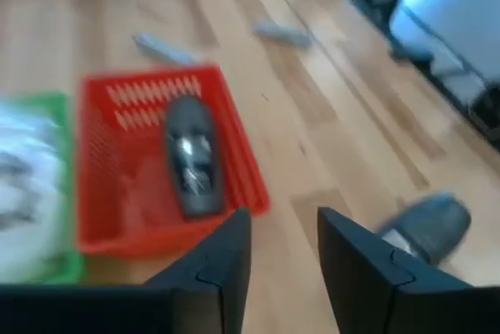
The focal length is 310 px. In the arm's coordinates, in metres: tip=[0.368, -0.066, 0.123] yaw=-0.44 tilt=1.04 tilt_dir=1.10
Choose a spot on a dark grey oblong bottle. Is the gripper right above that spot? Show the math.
Dark grey oblong bottle: at (193, 145)
Where the gripper would land: (267, 315)
Gap right in the image: about -0.059 m
Gap up in the image: about 0.111 m
Image right, in the arm's axes = (cos(yaw), sin(yaw)) = (cos(-0.44), sin(-0.44)) = (0.905, -0.426)
Image up, in the arm's axes = (-sin(yaw), cos(yaw)) = (0.426, 0.905)
Move = gap right * image right + gap up * image up = -0.059 * (0.905, -0.426) + 0.111 * (0.426, 0.905) = (-0.006, 0.126) m
Target = tip + move = (0.368, -0.066) + (-0.006, 0.126) = (0.362, 0.060) m
Length of the move = sqrt((-0.006)^2 + 0.126^2) = 0.126 m
Lined up (within 0.02 m)? 0.126 >= 0.02, so no
